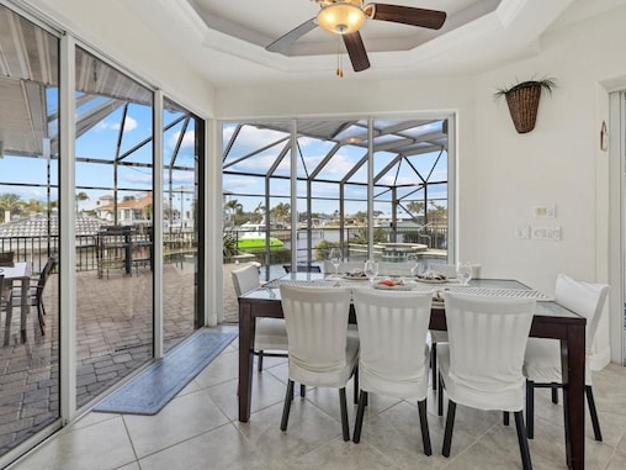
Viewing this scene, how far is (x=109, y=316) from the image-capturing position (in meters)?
2.84

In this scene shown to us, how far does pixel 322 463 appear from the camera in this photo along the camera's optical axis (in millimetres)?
1925

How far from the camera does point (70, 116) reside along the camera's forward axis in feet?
7.32

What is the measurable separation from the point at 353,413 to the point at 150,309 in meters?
2.01

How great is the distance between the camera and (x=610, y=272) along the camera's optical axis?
3006 millimetres

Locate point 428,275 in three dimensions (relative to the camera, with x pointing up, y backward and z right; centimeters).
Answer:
(-31, -267, 88)

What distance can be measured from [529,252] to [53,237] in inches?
152

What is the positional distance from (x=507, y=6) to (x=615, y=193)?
183 cm

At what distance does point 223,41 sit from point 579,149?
3.28 meters

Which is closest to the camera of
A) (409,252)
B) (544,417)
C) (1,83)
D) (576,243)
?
(1,83)

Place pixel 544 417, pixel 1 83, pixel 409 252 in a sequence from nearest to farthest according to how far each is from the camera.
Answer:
pixel 1 83
pixel 544 417
pixel 409 252

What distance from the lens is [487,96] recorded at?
140 inches

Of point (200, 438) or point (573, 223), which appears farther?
point (573, 223)

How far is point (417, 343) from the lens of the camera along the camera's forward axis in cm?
192

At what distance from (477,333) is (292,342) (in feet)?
3.42

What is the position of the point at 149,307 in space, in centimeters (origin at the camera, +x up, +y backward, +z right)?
(-65, -324, -148)

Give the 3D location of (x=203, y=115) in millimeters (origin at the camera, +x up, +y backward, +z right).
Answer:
(1386, -4044, -1256)

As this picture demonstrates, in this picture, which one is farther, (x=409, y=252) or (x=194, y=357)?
(x=409, y=252)

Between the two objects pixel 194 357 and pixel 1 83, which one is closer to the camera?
pixel 1 83

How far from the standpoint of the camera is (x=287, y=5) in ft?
9.41

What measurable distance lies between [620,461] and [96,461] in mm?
2813

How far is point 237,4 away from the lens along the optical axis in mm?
2867

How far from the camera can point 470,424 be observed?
88.5 inches
